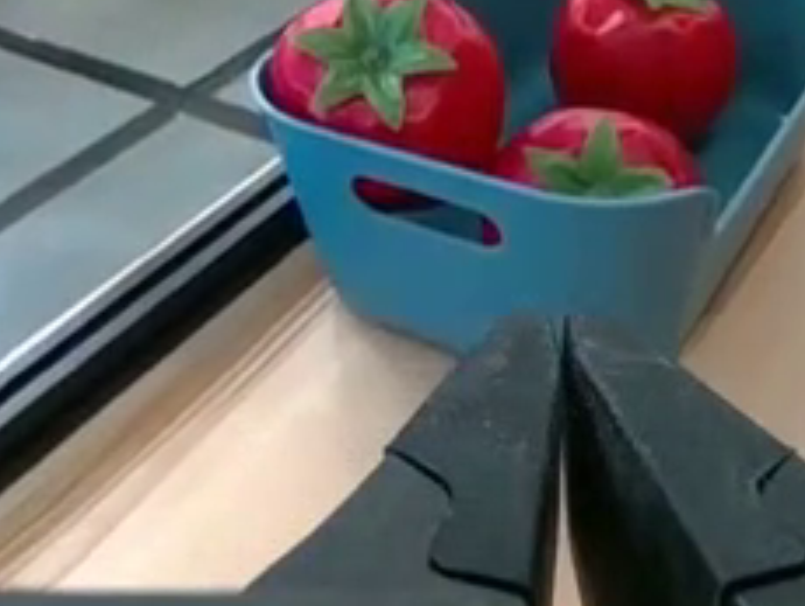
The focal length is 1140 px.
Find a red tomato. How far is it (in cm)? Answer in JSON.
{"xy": [645, 54], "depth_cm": 39.3}
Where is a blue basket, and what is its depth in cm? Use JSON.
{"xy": [607, 260], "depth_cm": 28.3}
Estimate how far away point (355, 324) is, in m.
0.36
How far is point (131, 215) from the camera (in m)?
2.00
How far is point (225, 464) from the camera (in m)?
0.32
